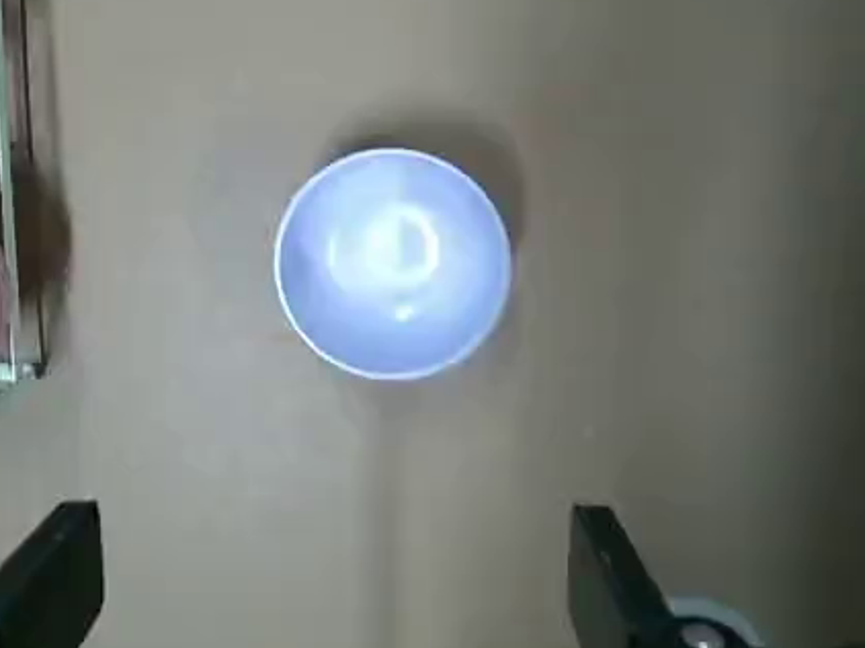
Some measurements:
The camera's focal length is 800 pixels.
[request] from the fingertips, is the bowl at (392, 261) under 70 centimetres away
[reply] yes
